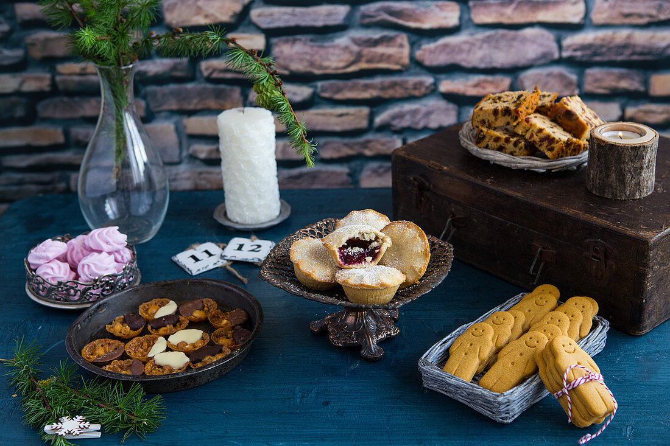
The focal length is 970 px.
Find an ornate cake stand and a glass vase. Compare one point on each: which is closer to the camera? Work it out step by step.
Ornate cake stand: pixel (354, 314), depth ≈ 115.1 cm
Glass vase: pixel (122, 165), depth ≈ 134.4 cm
Compare the depths: 115.1 < 134.4
Closer to the camera: ornate cake stand
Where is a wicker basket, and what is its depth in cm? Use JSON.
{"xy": [484, 396], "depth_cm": 101.7}
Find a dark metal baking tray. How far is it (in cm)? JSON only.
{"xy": [178, 294], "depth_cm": 122.7}
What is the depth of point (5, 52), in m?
1.566
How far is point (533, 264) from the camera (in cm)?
121.0
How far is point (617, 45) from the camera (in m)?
1.563
